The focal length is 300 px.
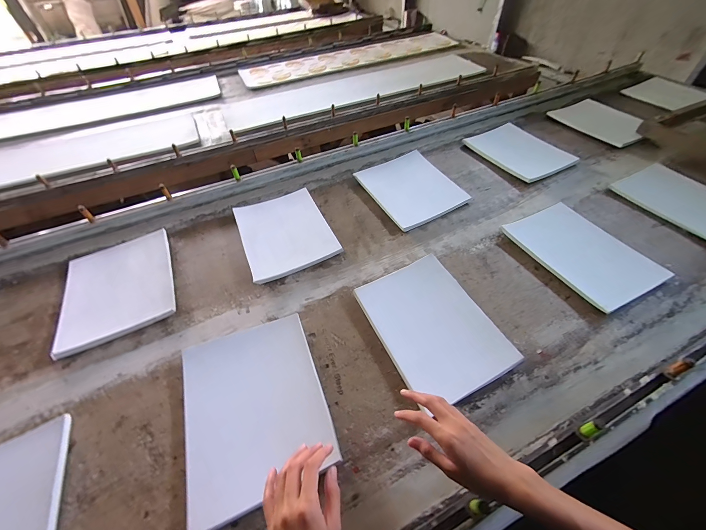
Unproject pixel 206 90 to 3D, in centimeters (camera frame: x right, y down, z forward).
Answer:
(-75.6, -89.9, 155.8)

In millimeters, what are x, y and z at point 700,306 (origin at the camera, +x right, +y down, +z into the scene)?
(678, 81, 588)

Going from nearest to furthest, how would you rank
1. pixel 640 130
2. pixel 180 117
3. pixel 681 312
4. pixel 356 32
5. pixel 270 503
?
pixel 270 503 → pixel 681 312 → pixel 640 130 → pixel 180 117 → pixel 356 32

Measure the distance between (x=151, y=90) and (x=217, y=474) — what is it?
185.9 centimetres

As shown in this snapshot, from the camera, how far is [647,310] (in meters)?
0.579

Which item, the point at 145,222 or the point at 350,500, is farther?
the point at 145,222

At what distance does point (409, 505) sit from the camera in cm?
40.8

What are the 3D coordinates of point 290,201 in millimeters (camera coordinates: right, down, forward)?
(-171, -174, 824)

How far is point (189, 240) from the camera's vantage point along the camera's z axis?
0.759 m

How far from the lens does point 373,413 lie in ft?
1.584

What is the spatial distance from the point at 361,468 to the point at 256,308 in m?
0.350

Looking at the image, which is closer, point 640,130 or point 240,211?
point 240,211

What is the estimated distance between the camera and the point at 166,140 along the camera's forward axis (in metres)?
1.261

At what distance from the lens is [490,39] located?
6.793 feet

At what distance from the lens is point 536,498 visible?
1.036ft

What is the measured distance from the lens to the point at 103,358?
56.8cm

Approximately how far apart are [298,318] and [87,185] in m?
1.033

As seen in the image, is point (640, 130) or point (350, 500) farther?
point (640, 130)

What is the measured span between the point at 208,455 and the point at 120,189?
1.073 metres

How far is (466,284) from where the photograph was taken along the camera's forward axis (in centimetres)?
63.3

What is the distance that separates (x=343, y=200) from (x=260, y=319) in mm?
404

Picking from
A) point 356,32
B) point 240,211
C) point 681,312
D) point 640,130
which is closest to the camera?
point 681,312

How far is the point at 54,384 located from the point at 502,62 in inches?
80.05
